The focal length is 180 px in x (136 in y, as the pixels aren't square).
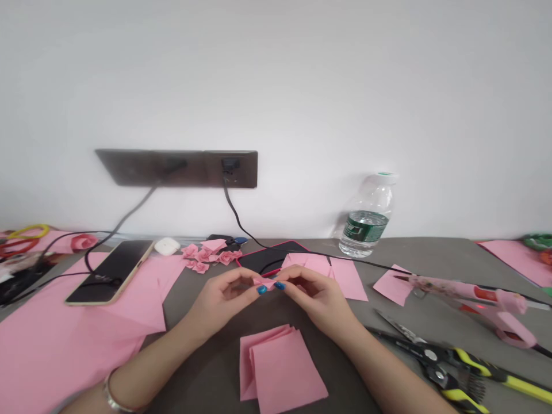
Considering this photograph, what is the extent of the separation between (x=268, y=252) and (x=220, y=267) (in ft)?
0.517

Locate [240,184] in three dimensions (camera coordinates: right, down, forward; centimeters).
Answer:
(-6.3, -5.3, 30.8)

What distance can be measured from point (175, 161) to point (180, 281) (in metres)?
0.274

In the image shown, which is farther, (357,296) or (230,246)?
(230,246)

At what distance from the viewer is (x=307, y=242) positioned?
0.429 meters

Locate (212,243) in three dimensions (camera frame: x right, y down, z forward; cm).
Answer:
(-13.9, 10.4, 37.2)

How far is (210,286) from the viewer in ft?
0.751

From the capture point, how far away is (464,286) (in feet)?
0.893

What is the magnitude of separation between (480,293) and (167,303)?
0.431 metres

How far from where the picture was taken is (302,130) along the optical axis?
1257 mm

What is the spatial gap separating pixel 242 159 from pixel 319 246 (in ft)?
0.981

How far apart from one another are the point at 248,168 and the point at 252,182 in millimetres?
31

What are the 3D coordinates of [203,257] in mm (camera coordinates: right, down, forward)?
(-148, 138, 348)

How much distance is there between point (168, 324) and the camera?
0.236 m

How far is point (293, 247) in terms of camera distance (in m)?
0.443

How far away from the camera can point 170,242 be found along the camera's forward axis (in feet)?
1.167

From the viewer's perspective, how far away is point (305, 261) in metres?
0.356

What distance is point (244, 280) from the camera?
0.283 m

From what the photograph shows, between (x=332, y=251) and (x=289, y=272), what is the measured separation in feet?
0.612
